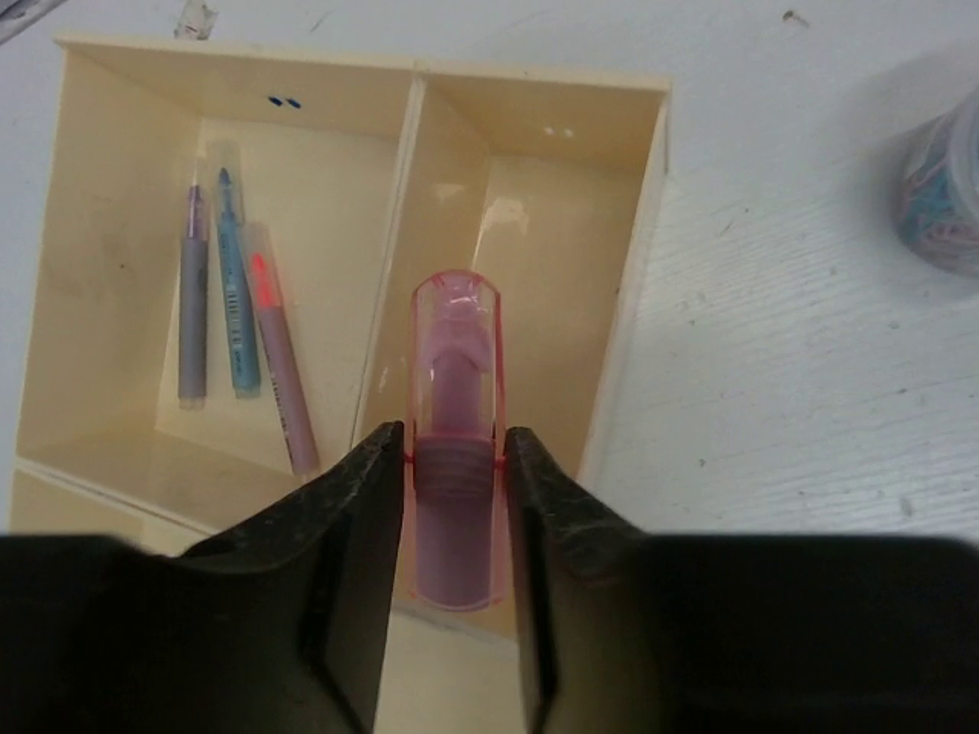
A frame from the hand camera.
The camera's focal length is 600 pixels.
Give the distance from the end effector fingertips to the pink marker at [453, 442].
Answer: 0.3 inches
